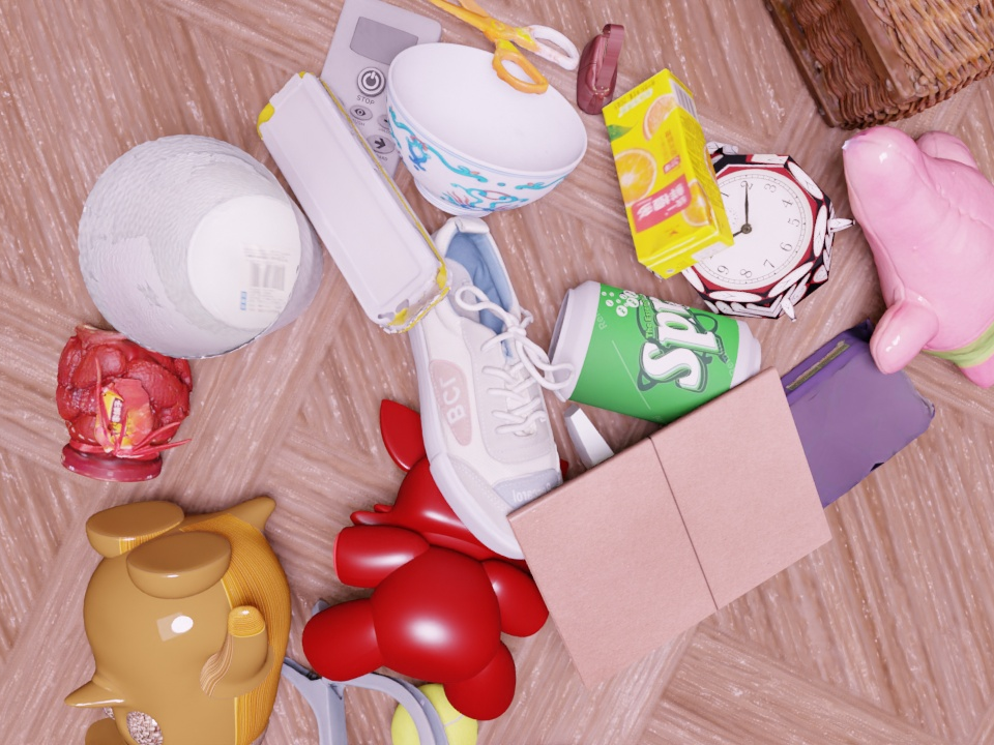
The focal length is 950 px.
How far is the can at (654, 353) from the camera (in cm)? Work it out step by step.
Endpoints: (558, 317), (759, 370)
Physical span ~ 15.0 cm
Span in the image = sqrt((759 - 558)**2 + (370 - 317)**2) = 208 px
Depth = focal length * physical span / span in the image = 950 * 15.0 / 208 = 68.5 cm
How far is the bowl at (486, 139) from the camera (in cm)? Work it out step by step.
Endpoints: (391, 132), (586, 132)
Physical span ~ 13.8 cm
Span in the image = 586 - 391 = 195 px
Depth = focal length * physical span / span in the image = 950 * 13.8 / 195 = 67.2 cm
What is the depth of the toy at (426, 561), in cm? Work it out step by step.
Endpoints: (414, 412), (323, 677)
Physical span ~ 20.0 cm
Span in the image = sqrt((414 - 323)**2 + (677 - 412)**2) = 280 px
Depth = focal length * physical span / span in the image = 950 * 20.0 / 280 = 67.9 cm
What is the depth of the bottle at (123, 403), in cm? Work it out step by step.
Endpoints: (115, 331), (115, 481)
Physical span ~ 10.8 cm
Span in the image = 481 - 331 = 150 px
Depth = focal length * physical span / span in the image = 950 * 10.8 / 150 = 68.4 cm
